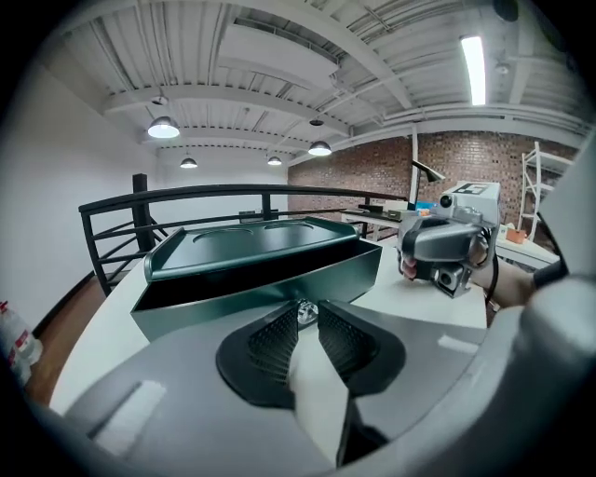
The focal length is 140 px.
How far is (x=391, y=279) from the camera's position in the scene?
223mm

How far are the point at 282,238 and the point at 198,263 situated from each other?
9.8cm

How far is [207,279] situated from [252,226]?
5.84 inches

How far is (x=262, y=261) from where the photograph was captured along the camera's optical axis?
0.124 metres

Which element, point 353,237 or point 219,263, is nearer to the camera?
point 219,263

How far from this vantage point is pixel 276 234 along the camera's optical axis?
0.639ft

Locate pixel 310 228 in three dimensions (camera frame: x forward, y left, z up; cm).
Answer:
(23.3, -1.7, 1.4)

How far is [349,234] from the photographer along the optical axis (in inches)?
7.78

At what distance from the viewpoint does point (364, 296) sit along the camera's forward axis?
190 mm

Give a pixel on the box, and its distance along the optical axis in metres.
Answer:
(252, 256), 0.122 metres

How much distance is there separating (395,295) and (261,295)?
0.199 metres

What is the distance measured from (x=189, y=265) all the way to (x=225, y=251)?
0.038 meters

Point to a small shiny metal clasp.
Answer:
[304,309]

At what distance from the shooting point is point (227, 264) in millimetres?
110

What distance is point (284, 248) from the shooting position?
0.143 meters

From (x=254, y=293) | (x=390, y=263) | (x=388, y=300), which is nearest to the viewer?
(x=254, y=293)

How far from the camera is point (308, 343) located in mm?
124

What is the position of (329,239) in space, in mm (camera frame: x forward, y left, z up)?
(174, -36, -4)
